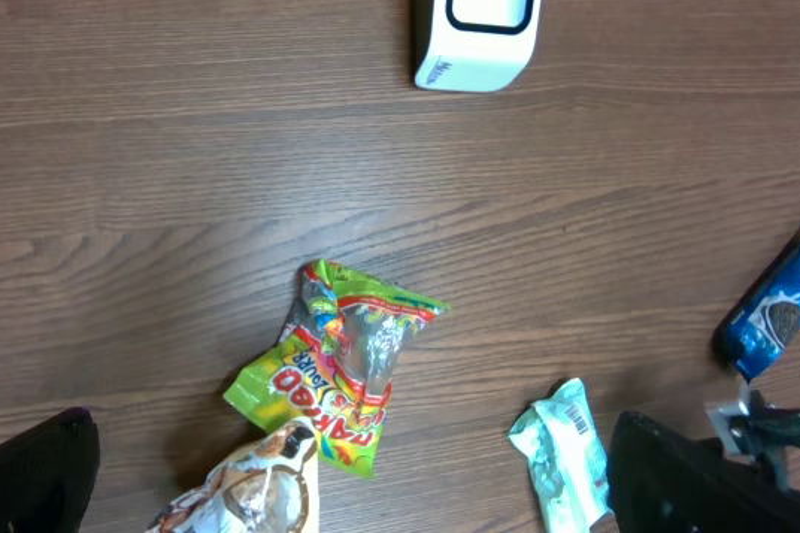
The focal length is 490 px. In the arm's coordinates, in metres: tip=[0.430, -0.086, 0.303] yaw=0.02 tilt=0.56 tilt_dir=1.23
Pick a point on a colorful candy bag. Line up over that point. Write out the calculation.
Colorful candy bag: pixel (320, 376)
Where the gripper would land: (265, 330)
Gap right in the picture ≈ 0.038 m
Gap up in the picture ≈ -0.033 m
Picture right, in the arm's axes = (cos(yaw), sin(yaw)) = (cos(0.02), sin(0.02)) = (1.000, 0.020)
Picture up, in the arm's axes = (-sin(yaw), cos(yaw)) = (-0.020, 1.000)
Move = gap right × picture right + gap up × picture up = 0.038 × (1.000, 0.020) + (-0.033) × (-0.020, 1.000) = (0.039, -0.032) m
Goal = tip + move = (0.430, -0.086) + (0.039, -0.032) = (0.469, -0.118) m
Distance to move = √(0.039² + (-0.032)²) = 0.050 m
Lined up to begin with (within 0.02 m)? 0.050 ≥ 0.02, so no
